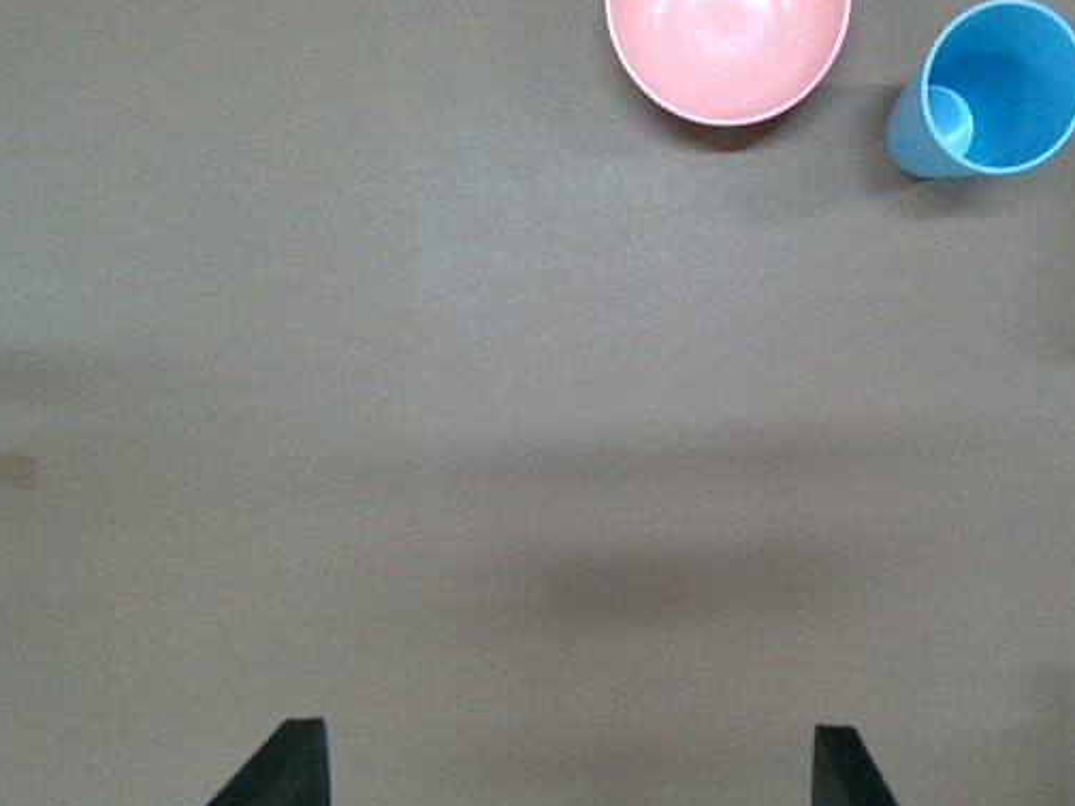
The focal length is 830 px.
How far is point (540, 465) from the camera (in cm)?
54.4
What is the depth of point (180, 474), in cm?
54.4
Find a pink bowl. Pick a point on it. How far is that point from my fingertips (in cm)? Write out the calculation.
Where the fingertips would meet: at (578, 743), depth ≈ 16.4 cm
Pink bowl: at (728, 18), depth ≈ 48.9 cm
Forward = object depth − fingertip depth = 48.9 − 16.4 = 32.5 cm
Right of the fingertips ≈ 6.8 cm
Down from the fingertips ≈ -31.3 cm
Straight-line distance = √(forward² + right² + down²) = √(32.5² + 6.8² + (-31.3)²) = 45.6 cm
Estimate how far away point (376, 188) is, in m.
0.52
